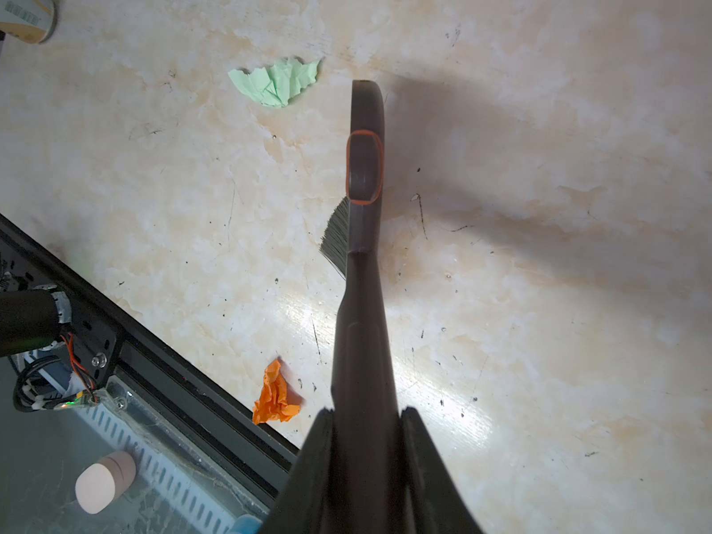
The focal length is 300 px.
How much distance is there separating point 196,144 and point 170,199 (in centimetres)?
6.1

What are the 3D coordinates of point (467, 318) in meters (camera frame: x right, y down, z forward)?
(0.087, 0.037, 0.230)

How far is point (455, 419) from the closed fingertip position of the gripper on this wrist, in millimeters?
172

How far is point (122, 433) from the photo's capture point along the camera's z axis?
1.135ft

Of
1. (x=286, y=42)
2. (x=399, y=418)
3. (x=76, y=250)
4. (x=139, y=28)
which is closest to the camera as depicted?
(x=399, y=418)

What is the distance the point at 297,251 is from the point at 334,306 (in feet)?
0.189

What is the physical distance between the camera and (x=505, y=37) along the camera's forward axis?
0.213 m

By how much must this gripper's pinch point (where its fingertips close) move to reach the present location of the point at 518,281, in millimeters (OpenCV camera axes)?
(118, -37, 121)

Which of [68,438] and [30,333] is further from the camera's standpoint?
[68,438]

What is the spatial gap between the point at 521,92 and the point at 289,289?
0.787ft

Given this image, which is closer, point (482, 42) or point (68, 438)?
point (482, 42)

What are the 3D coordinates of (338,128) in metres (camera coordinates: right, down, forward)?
(-0.014, -0.114, 0.257)

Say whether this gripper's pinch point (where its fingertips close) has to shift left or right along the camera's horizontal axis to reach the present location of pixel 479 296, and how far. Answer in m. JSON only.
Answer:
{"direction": "right", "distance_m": 0.092}

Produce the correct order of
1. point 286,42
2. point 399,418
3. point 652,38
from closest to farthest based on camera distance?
point 399,418
point 652,38
point 286,42

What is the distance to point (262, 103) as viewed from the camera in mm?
281

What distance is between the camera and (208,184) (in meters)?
0.303

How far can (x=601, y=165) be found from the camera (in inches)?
7.77

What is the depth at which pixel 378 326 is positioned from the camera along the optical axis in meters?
0.116

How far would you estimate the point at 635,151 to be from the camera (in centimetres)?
19.1

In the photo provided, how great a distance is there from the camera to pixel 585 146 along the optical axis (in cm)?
20.0

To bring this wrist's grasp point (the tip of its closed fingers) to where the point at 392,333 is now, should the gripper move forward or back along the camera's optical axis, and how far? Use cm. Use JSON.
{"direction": "forward", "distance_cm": 15.3}

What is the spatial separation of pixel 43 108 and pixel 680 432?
0.687 meters

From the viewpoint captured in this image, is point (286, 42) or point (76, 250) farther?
point (76, 250)

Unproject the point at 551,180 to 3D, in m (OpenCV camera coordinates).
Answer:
(0.141, -0.058, 0.208)

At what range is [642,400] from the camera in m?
0.197

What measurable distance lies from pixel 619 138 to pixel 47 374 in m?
0.627

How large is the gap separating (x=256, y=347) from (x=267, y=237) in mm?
98
